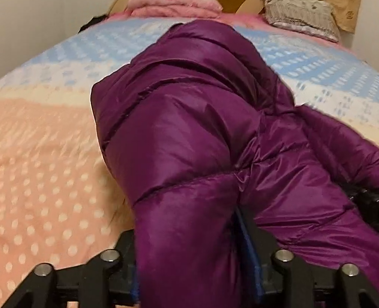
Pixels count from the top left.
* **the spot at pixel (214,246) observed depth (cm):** 8
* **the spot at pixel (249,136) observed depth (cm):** 12
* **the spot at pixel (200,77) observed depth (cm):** 11
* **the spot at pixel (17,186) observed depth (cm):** 21
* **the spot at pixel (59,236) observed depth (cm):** 18
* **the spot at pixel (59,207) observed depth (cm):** 20
